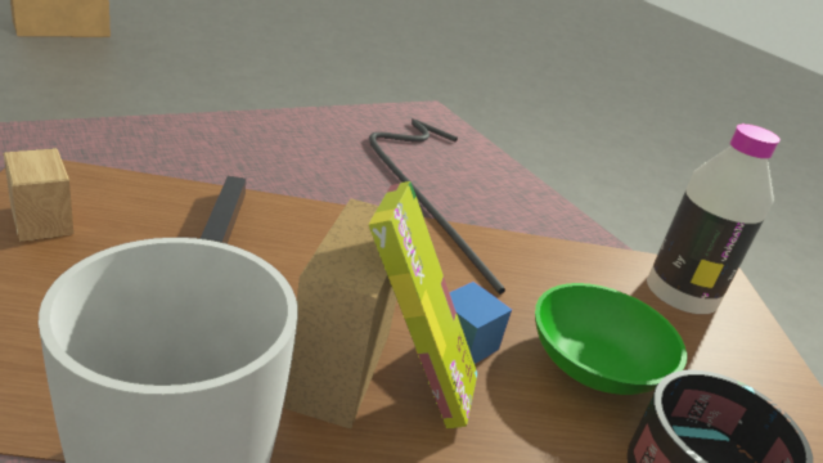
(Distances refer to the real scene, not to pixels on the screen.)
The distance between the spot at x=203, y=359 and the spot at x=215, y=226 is 0.163 metres.
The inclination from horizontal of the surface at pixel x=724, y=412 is 90 degrees.
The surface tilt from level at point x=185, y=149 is 0 degrees.
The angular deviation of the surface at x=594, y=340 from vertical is 88 degrees.
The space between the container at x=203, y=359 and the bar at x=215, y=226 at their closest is 0.139 metres.
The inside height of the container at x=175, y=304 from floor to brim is 0.102 metres.
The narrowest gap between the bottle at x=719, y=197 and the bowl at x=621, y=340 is 0.066 metres.
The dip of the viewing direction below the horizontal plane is 31 degrees.
